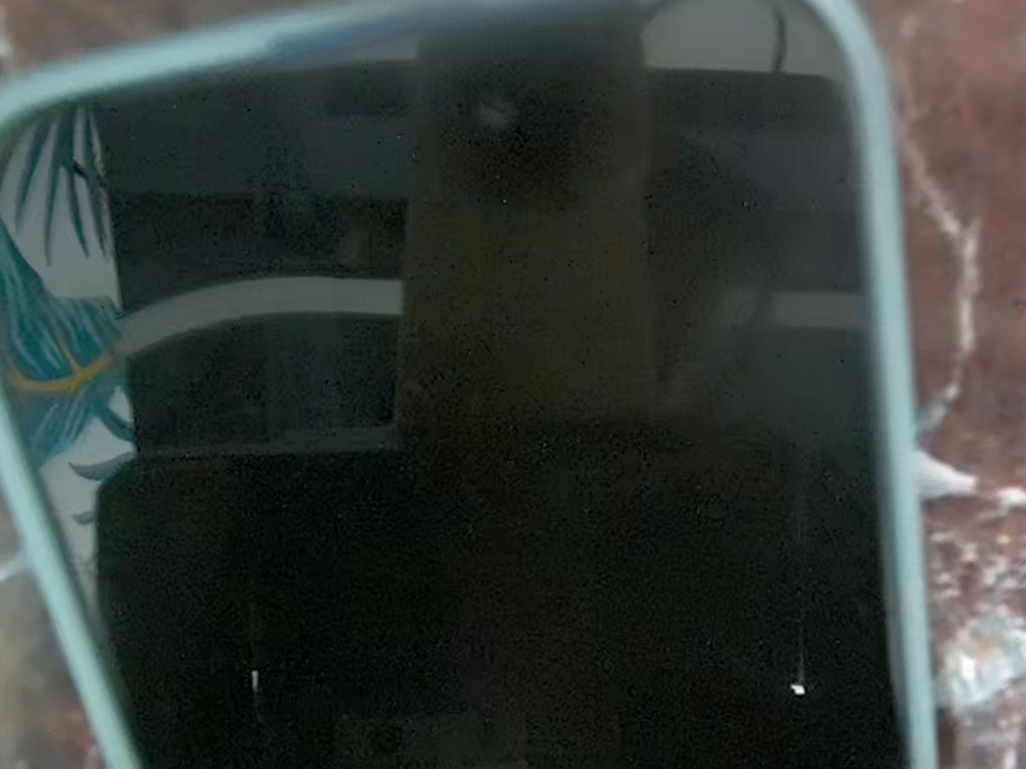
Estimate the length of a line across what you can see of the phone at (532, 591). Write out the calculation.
Real span ≈ 8.6 cm
Edges: (55, 623), (919, 566)
Apparent span = √((919 − 55)² + (623 − 566)²) = 866 px
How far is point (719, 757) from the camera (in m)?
0.097
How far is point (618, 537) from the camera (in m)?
0.090
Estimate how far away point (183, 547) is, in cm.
8.7
